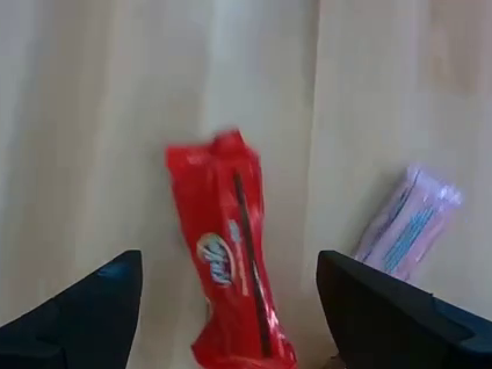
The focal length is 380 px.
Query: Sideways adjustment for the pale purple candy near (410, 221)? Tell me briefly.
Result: About 6.6 cm to the right.
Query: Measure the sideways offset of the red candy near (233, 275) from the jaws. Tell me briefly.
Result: I'd say 0.1 cm to the left.
